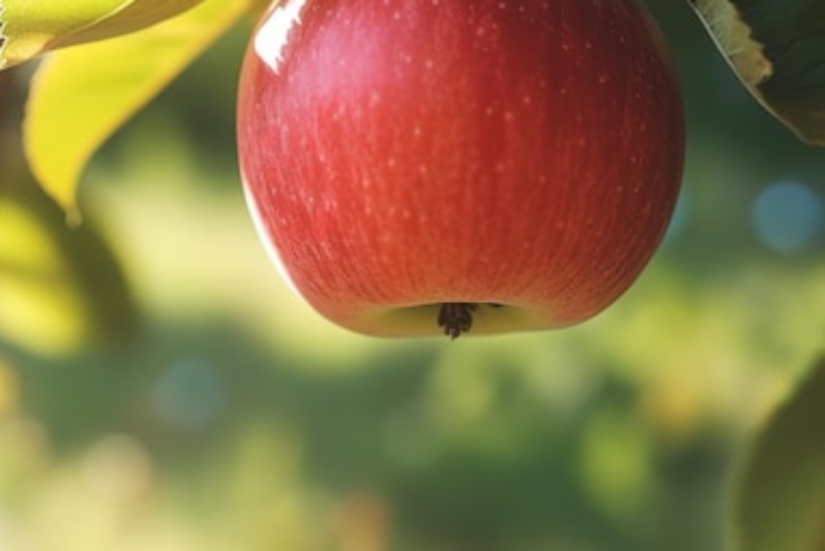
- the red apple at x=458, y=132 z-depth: 36.2 cm.
